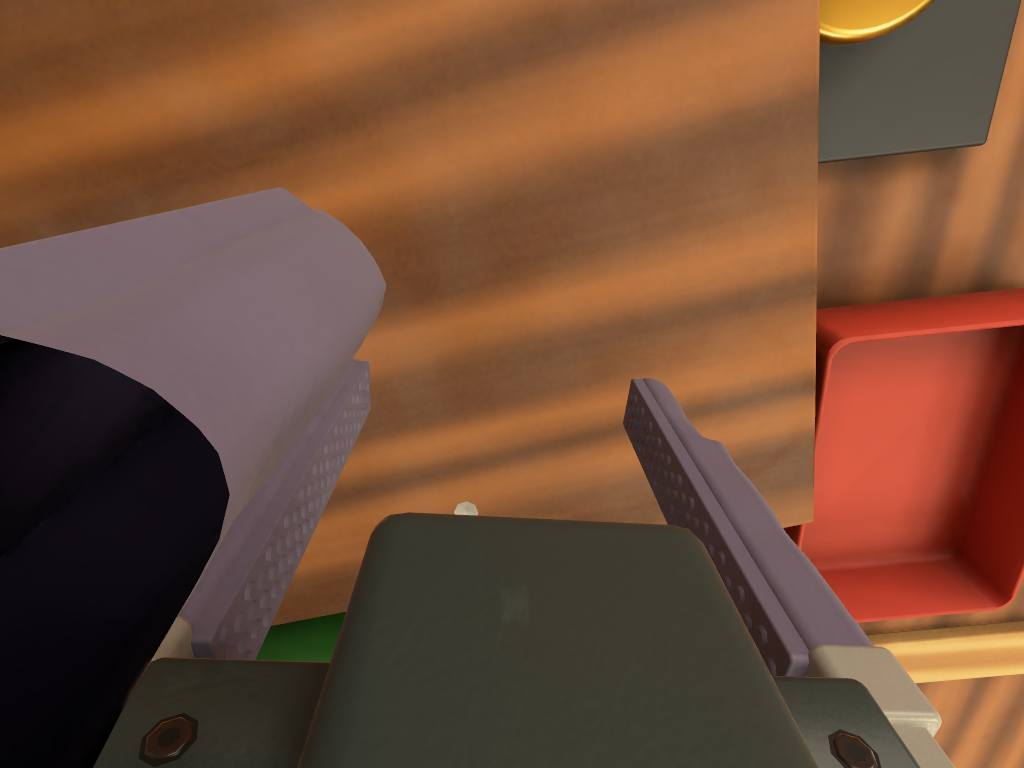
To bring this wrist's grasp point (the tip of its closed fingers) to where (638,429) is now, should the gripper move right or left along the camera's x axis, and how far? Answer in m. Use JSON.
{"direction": "right", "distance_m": 0.040}

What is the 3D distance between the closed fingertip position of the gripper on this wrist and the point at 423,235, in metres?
0.072

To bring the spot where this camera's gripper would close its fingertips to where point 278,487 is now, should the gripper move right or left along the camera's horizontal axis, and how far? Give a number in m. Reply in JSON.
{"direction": "left", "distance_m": 0.041}

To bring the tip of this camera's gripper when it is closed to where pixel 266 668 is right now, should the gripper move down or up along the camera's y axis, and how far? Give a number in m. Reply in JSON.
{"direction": "down", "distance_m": 0.028}

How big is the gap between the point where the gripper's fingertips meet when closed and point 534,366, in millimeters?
57

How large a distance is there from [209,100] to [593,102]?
130 millimetres

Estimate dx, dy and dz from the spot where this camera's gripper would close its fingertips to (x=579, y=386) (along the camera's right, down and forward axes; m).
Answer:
(0.032, -0.002, 0.058)

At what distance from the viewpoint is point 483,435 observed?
23.6cm

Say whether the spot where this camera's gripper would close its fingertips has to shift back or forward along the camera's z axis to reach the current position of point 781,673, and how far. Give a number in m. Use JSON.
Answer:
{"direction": "back", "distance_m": 0.090}

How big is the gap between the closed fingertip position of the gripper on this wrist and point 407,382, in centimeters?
6.9

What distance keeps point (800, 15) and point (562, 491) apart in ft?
0.653

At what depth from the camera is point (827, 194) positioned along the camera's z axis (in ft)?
0.824

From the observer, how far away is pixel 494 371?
0.223 m

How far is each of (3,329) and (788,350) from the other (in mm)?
245

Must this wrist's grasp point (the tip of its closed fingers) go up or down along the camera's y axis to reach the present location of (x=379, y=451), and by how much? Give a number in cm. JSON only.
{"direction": "down", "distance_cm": 2.7}

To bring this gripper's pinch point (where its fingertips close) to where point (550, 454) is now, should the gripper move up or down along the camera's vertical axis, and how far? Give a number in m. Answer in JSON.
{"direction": "down", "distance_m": 0.029}

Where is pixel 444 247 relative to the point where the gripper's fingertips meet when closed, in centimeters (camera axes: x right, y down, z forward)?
(-2.2, -5.5, 3.3)

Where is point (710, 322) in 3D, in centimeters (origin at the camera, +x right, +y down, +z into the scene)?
(8.1, -2.5, 21.6)

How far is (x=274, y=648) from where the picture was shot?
0.330m

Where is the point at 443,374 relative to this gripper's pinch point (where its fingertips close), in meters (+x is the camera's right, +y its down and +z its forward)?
(-0.025, -0.007, 0.055)
